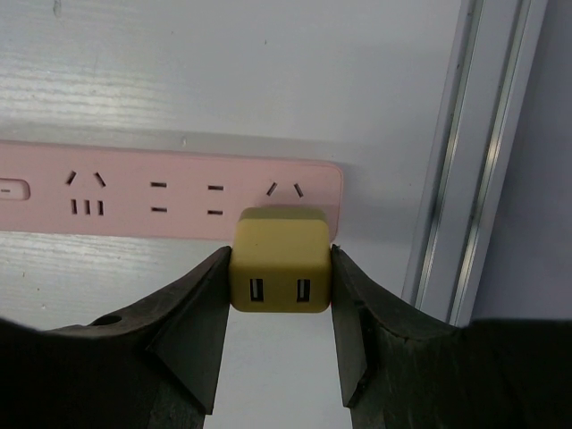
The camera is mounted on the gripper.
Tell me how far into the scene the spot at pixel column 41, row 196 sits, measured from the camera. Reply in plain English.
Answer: Looking through the camera, the spot at pixel column 41, row 196 is about 169 millimeters away.
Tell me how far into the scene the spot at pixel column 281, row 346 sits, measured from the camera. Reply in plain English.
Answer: Looking through the camera, the spot at pixel column 281, row 346 is about 231 millimeters away.
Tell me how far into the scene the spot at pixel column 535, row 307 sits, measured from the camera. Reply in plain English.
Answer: Looking through the camera, the spot at pixel column 535, row 307 is about 229 millimeters away.
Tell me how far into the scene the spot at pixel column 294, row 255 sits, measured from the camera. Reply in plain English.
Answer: Looking through the camera, the spot at pixel column 294, row 255 is about 135 millimeters away.
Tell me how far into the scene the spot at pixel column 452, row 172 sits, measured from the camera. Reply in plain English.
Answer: Looking through the camera, the spot at pixel column 452, row 172 is about 220 millimeters away.
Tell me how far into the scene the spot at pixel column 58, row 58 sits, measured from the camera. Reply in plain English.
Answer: Looking through the camera, the spot at pixel column 58, row 58 is about 180 millimeters away.
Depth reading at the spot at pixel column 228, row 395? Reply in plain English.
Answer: The range from the camera to the spot at pixel column 228, row 395 is 237 millimeters.
